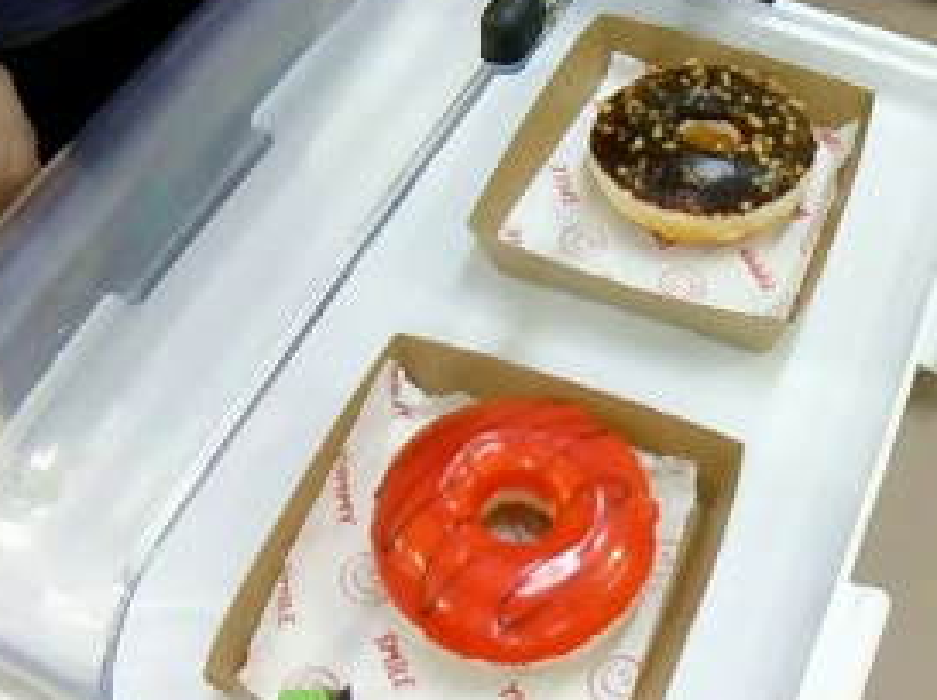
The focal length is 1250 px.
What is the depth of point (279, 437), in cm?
44.0
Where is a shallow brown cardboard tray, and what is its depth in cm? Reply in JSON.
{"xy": [437, 365], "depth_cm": 43.2}
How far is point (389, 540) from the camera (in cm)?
38.0
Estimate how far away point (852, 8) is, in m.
0.611
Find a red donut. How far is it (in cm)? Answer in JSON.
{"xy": [506, 598], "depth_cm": 36.7}
